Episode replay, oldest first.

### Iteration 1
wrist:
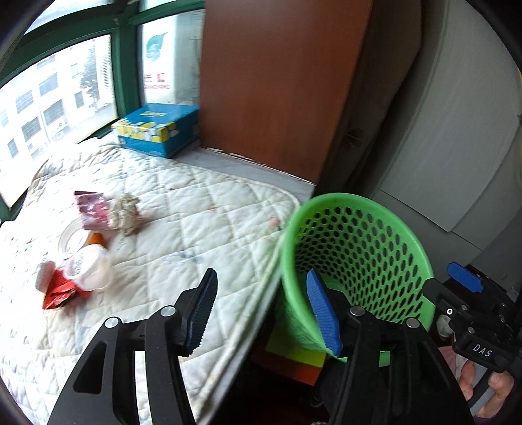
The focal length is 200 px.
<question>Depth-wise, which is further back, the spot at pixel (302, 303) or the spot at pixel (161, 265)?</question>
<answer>spot at pixel (161, 265)</answer>

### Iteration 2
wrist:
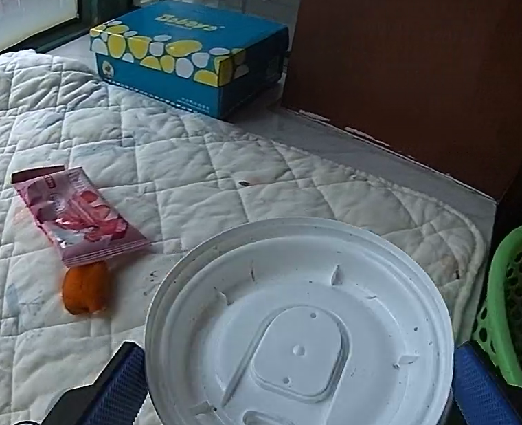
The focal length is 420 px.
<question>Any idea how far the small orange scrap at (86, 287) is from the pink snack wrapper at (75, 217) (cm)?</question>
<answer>7.4</answer>
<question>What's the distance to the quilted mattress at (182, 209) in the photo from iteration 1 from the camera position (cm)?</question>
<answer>32.6</answer>
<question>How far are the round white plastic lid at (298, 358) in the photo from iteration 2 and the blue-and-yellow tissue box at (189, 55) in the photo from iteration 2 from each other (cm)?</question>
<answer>39.8</answer>
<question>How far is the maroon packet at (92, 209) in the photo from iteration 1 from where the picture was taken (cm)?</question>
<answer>27.0</answer>
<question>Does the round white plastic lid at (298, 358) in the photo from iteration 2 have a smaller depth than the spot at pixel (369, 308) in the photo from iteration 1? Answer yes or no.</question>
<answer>yes</answer>
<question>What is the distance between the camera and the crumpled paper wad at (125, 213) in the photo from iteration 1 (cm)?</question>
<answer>26.6</answer>
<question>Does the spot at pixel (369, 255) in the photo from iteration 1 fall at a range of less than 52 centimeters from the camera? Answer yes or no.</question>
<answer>yes</answer>
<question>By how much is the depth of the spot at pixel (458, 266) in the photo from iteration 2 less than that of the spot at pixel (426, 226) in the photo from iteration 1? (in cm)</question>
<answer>20.7</answer>
